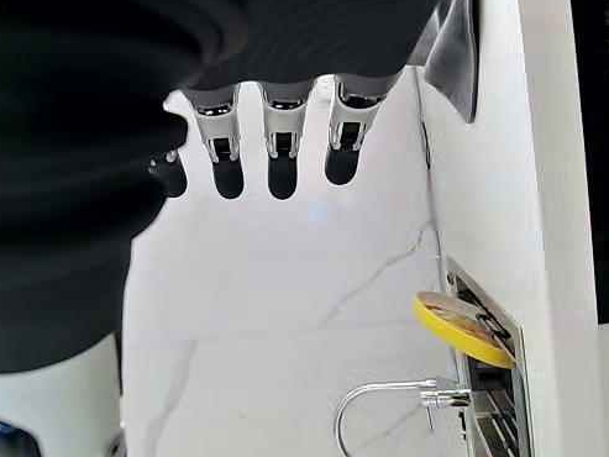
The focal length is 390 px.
Estimate the camera's range to the point at <276, 36>.
[1] 3.9 cm [2] 7.2 cm
2
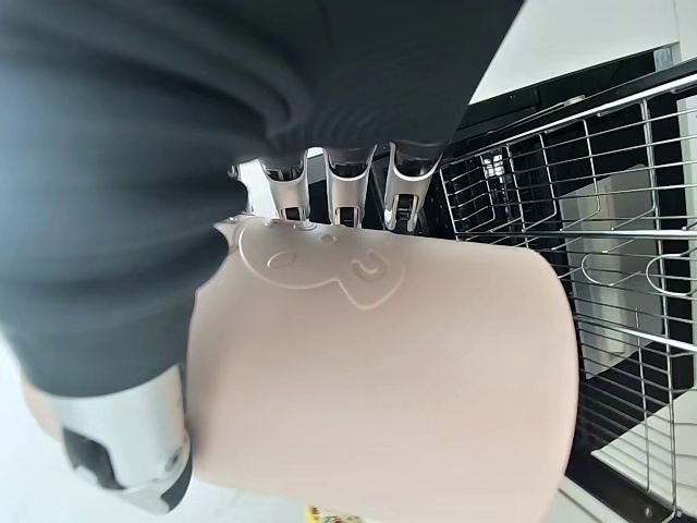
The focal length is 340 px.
Estimate the camera's range to the point at <435, 452>.
[1] 9.1 cm [2] 13.7 cm [3] 6.1 cm [4] 4.0 cm
1
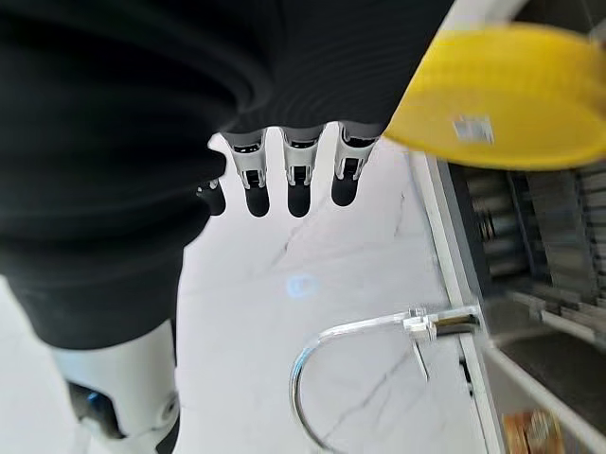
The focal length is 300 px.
Estimate the camera's range to the point at <495, 30>.
[1] 17.6 cm [2] 32.0 cm
1
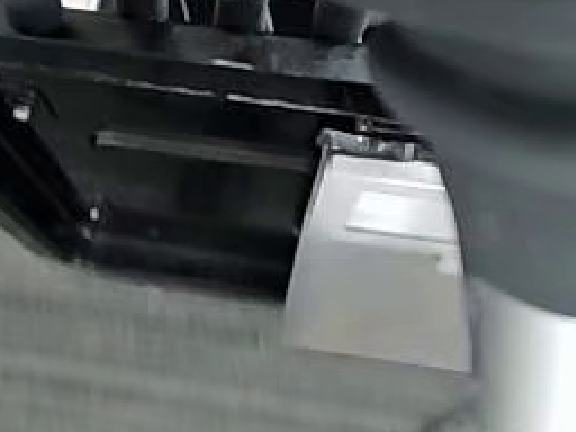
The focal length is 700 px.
Estimate the camera's range to the point at <122, 421>.
[1] 69.7 cm [2] 35.2 cm [3] 17.8 cm
1
